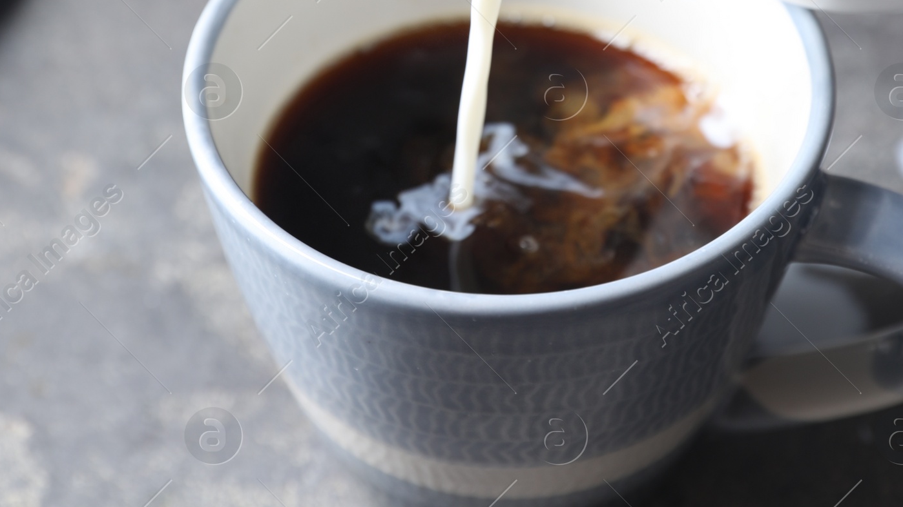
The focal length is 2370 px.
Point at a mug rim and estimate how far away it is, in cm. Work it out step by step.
Position in the image: (424, 293)
Opposite edges: (183, 84), (824, 144)
Size in the image = √((824 − 183)² + (144 − 84)²) = 644 px
True size ≈ 9.2 cm
Depth = focal length × true size / size in the image = 2370 × 9.2 / 644 = 33.9 cm
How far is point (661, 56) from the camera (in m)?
0.38
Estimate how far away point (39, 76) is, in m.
0.44
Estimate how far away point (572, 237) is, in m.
0.36
